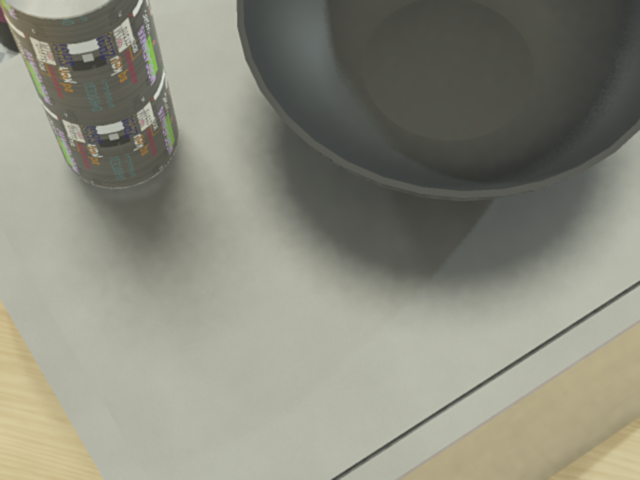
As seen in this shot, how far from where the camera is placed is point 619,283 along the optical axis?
504 millimetres

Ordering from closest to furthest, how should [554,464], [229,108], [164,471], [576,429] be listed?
[164,471], [229,108], [576,429], [554,464]

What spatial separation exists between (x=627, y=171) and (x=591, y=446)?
0.289m

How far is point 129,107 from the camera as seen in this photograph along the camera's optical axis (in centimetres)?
46.9

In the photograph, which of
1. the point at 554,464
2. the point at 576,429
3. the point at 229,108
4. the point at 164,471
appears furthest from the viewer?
the point at 554,464

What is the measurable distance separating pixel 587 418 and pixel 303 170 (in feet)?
0.756

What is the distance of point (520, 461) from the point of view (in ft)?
2.055

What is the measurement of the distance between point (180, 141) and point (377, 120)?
90mm

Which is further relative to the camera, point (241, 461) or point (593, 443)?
point (593, 443)

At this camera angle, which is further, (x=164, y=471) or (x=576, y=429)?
(x=576, y=429)

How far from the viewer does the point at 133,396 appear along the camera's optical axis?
48.4 centimetres

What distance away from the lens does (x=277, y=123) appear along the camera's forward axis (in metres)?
0.539

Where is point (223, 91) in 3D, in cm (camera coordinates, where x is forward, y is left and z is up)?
(54.7, 4.5, 6.9)

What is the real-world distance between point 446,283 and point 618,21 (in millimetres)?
144

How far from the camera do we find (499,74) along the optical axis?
0.545 metres

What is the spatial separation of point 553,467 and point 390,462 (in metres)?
0.292

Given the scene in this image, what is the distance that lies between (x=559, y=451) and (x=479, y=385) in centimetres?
22.2

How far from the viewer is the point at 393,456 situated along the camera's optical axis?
47.2cm

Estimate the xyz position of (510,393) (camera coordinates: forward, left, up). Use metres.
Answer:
(0.483, -0.078, -0.063)

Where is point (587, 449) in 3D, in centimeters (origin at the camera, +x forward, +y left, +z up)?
(76.2, -17.3, -13.6)

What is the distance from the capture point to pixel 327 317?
19.61 inches

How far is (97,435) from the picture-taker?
476 millimetres
